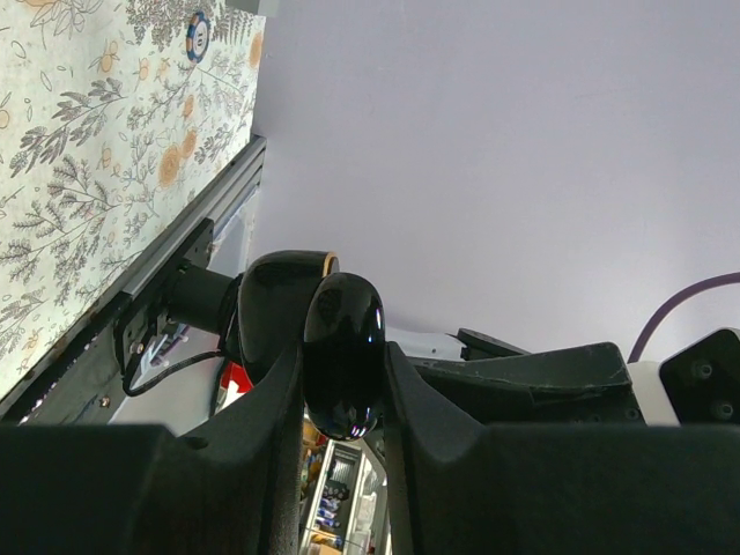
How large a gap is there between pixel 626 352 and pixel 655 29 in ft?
1.696

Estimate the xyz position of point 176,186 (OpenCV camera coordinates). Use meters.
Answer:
(-0.185, -0.087, 0.469)

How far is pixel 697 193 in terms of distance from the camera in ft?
2.289

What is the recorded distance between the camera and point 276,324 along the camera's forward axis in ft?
0.510

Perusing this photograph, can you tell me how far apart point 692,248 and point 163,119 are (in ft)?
2.414

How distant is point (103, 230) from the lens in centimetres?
35.9

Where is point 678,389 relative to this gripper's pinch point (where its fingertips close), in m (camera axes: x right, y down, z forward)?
(0.147, 0.031, 0.080)

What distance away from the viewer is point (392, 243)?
822 millimetres

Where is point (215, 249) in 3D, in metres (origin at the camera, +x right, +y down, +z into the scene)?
(-0.201, -0.037, 0.641)

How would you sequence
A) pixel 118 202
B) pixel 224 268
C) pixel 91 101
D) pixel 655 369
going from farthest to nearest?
pixel 224 268
pixel 118 202
pixel 91 101
pixel 655 369

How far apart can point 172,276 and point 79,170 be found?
199 millimetres

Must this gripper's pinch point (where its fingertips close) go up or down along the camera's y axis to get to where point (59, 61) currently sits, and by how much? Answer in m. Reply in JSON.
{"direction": "up", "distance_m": 0.136}

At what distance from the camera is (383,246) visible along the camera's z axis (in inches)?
32.67

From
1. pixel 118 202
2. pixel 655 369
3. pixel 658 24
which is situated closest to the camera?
pixel 655 369

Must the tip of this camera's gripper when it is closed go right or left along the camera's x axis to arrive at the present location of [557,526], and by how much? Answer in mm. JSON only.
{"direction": "right", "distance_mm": 20}

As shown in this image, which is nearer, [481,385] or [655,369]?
[481,385]

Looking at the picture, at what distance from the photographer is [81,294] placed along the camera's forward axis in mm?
356

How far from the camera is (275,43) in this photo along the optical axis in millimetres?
663

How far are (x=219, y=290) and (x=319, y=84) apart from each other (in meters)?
0.347

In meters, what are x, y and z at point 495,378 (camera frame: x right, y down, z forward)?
(0.052, 0.042, 0.207)

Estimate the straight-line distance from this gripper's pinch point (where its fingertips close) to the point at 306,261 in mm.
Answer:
29

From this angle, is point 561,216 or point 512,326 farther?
point 512,326

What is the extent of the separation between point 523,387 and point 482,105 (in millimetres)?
547

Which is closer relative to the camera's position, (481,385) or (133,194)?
(481,385)

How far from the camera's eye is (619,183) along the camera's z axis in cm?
70.7

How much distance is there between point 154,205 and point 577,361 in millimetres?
366

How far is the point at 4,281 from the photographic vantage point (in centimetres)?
26.9
